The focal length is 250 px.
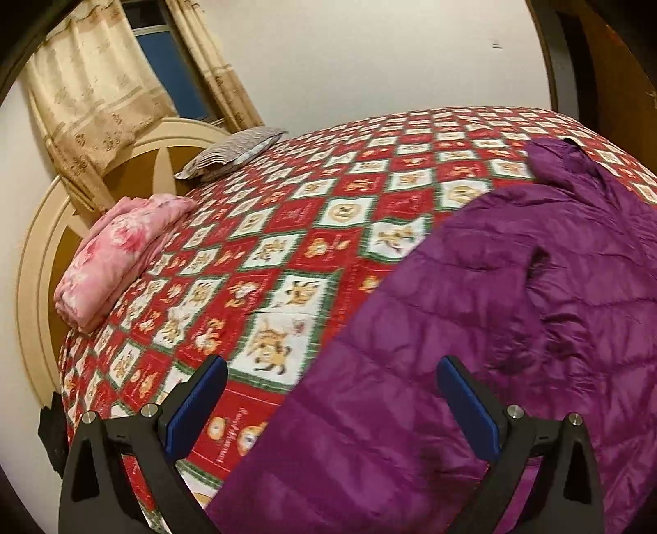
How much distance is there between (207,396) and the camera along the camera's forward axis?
0.087 metres

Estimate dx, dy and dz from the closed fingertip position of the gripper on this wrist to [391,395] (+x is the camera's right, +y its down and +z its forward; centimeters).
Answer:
(4.0, 3.9, 2.1)

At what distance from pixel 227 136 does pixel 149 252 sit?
3.942 ft

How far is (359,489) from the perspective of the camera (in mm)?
103

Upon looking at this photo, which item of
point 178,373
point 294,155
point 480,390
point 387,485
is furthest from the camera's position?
point 294,155

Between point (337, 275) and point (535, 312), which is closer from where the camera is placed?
point (535, 312)

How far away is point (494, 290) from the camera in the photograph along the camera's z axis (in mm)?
155

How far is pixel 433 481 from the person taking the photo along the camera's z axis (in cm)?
10.1

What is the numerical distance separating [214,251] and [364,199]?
29.9 cm

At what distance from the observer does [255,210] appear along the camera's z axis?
50.9 centimetres

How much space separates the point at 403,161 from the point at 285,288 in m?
0.382

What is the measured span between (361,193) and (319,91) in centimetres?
172.2

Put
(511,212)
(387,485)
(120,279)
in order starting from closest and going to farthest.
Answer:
(387,485) < (511,212) < (120,279)

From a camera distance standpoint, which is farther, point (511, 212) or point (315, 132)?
point (315, 132)

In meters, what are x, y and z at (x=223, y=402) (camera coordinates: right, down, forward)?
(-0.099, 0.110, 0.200)

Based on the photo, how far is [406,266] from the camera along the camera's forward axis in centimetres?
22.8

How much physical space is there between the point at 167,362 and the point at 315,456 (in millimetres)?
243

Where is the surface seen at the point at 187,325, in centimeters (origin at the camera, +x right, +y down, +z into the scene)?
(-19.7, 5.8, 30.6)

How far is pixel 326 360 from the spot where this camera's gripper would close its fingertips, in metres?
0.062

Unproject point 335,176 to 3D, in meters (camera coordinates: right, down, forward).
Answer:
(0.010, -0.230, 0.512)

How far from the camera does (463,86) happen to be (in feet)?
4.104

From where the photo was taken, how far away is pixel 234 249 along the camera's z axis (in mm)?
429

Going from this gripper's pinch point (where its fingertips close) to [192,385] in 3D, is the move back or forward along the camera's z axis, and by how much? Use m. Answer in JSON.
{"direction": "back", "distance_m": 0.048}

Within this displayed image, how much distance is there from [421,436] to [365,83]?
204.4 centimetres

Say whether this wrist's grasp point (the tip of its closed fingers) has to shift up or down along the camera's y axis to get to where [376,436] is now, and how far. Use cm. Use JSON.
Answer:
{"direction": "down", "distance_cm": 5.8}

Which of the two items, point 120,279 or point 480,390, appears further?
point 120,279

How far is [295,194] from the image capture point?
1.614 ft
